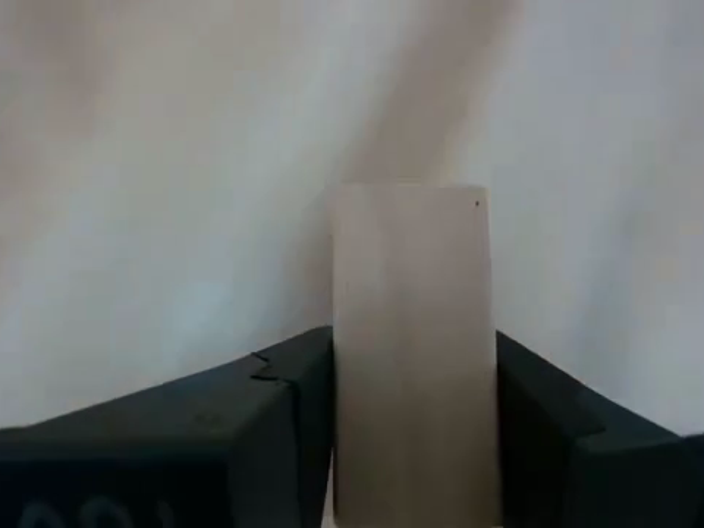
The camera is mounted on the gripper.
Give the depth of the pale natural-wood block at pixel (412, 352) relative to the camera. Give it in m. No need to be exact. 0.11 m
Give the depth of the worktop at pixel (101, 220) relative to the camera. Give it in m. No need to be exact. 0.12 m
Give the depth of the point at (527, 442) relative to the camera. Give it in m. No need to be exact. 0.07 m
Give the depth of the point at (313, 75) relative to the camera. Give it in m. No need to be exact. 0.13 m
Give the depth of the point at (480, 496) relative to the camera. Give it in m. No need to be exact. 0.10 m
